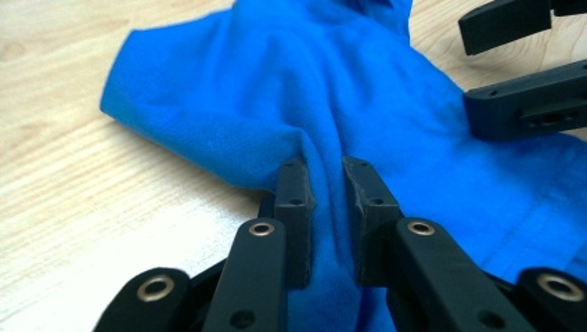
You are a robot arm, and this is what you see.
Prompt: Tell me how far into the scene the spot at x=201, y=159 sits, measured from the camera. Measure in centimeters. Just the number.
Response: 10.0

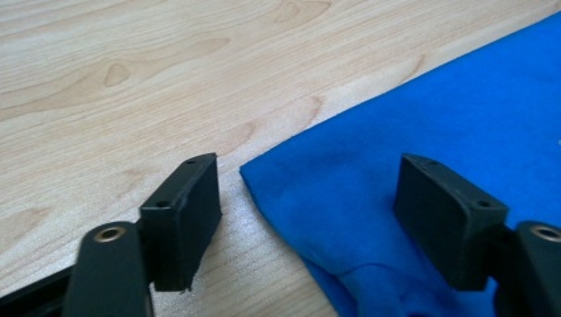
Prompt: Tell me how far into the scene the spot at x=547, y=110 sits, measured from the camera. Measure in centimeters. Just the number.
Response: 11.8

